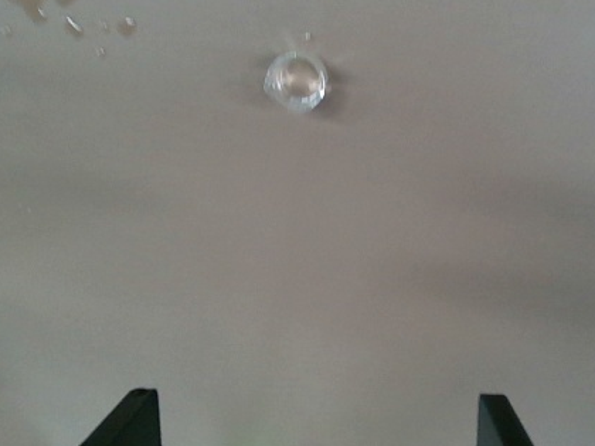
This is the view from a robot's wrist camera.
[request] how far is the point at x=169, y=37 from the point at x=6, y=254 in real life
I need it in cm. Just the number.
[reply] 30.2
[request] Which of the two, the point at x=206, y=320 or the point at x=428, y=191, is further from the camera?
[reply] point at x=206, y=320
[request] does the point at x=271, y=180 exceed 30 cm in distance from the camera
[reply] Yes
